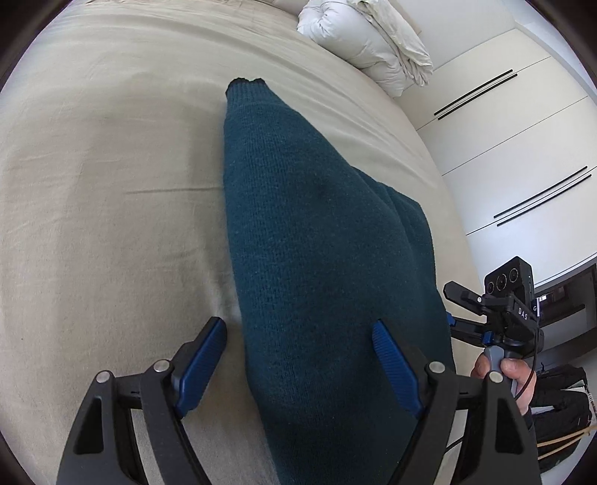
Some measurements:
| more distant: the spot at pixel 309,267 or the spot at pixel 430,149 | The spot at pixel 430,149. |
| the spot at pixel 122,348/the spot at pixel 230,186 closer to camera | The spot at pixel 122,348. |
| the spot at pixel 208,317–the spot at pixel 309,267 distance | 5.9 centimeters. |
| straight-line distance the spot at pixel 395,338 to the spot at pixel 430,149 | 196.0 centimeters. |
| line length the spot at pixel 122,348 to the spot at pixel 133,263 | 4.2 centimeters. |
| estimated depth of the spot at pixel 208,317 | 11.1 centimeters. |
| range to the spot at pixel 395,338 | 8.7 centimeters. |
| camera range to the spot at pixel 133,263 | 9.3 centimeters. |
